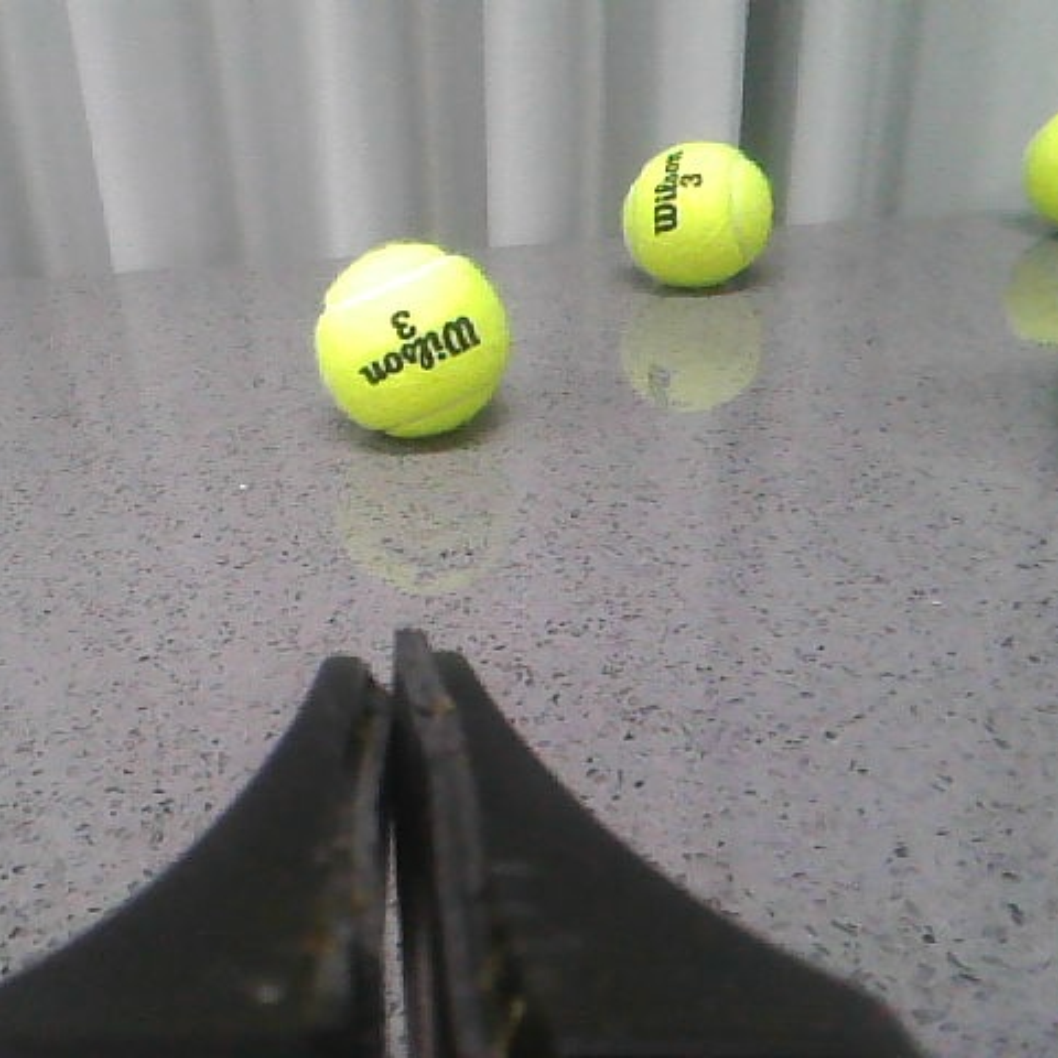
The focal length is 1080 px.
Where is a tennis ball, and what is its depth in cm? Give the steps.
Position in the image: (413, 325)
Edge pixels: (412, 243), (412, 437)
Apparent size = 437 - 243 = 194 px
Real size: about 6.7 cm
Distance from the camera = focal length * real size / apparent size = 1080 * 6.7 / 194 = 37.3 cm
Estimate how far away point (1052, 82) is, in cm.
61.3
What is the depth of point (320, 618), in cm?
28.7
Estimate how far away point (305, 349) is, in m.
0.502
